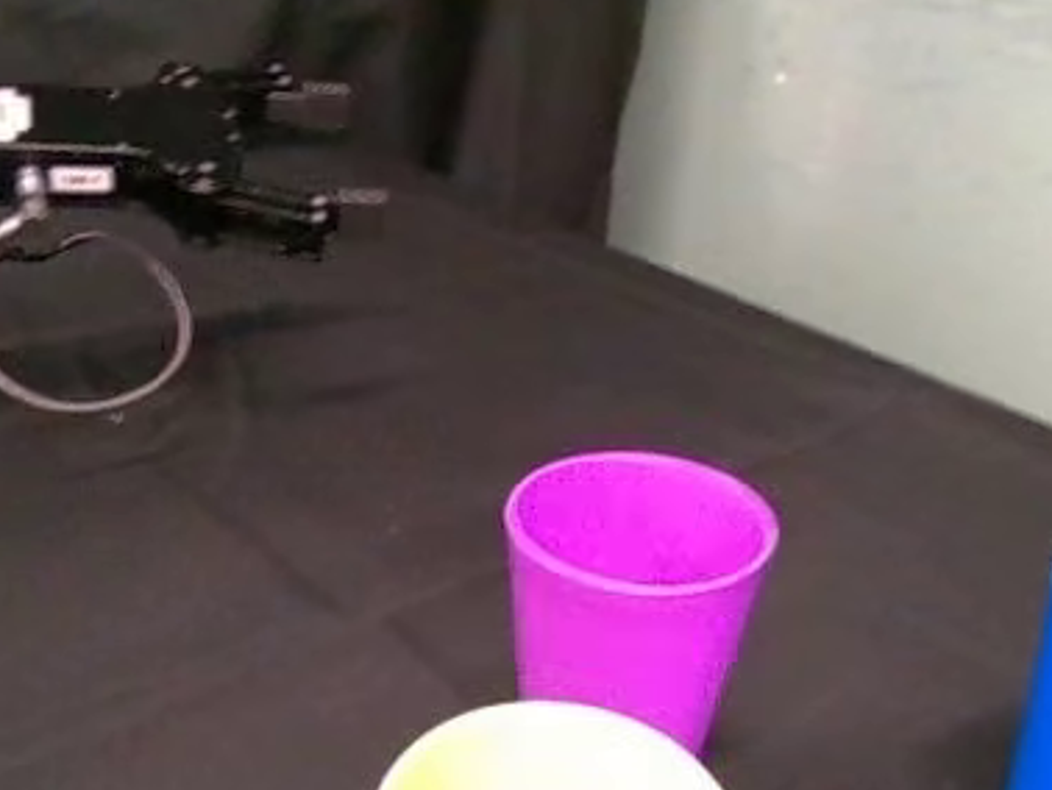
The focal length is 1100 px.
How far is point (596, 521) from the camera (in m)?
0.293
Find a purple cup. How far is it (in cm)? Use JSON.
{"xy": [641, 549], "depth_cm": 29.7}
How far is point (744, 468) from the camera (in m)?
0.456
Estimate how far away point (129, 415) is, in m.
0.478
